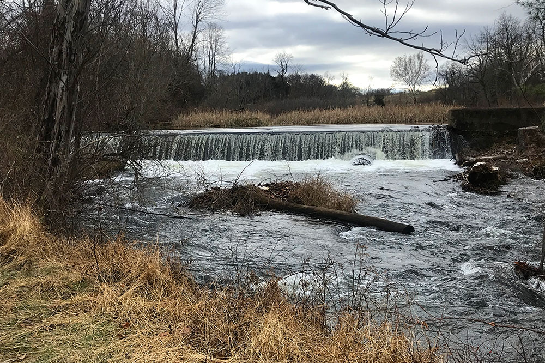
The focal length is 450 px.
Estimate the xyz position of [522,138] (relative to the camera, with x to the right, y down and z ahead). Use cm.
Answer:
(689, -120, 1229)

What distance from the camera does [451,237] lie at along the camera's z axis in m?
6.77

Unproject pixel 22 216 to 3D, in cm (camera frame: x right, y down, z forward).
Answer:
(-279, 39, 496)

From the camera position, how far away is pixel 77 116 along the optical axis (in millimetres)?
7625

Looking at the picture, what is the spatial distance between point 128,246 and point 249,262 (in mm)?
1485

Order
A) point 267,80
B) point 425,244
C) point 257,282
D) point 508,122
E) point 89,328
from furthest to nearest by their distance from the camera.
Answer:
point 267,80 > point 508,122 > point 425,244 > point 257,282 > point 89,328

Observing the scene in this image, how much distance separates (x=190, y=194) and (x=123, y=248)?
206 inches

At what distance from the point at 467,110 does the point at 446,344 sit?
44.6ft

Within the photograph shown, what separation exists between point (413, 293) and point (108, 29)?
6604 mm

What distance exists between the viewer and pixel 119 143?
985 centimetres

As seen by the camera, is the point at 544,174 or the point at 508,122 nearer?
the point at 544,174

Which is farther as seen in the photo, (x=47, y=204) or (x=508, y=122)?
(x=508, y=122)

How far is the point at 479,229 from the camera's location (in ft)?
23.2

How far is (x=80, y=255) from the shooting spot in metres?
4.43

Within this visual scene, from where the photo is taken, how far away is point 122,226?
7.23 metres

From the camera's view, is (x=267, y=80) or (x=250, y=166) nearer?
(x=250, y=166)

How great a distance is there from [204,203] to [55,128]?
3.45 m

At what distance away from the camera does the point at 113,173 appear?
11.7m

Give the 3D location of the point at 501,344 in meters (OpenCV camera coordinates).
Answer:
(1.84, 1.31, 3.59)

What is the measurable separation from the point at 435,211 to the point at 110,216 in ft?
19.4

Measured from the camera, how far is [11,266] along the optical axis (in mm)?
4191

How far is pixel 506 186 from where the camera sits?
33.8ft

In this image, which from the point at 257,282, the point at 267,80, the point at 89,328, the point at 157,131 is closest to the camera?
the point at 89,328
